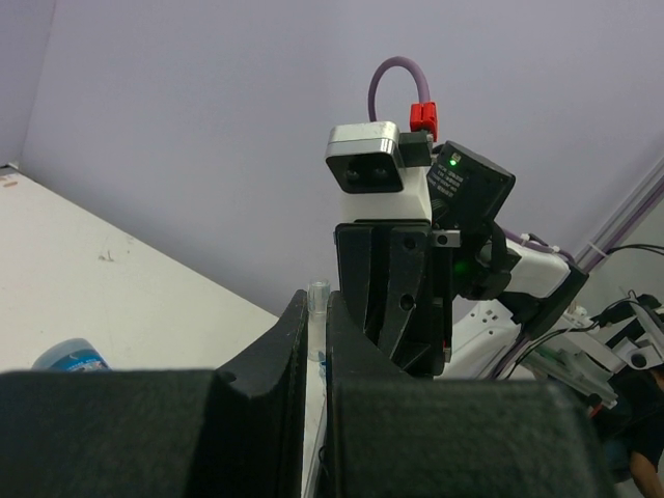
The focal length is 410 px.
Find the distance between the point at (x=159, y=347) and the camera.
about 591 mm
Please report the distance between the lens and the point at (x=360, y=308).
about 234 mm
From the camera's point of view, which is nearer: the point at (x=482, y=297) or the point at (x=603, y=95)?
the point at (x=482, y=297)
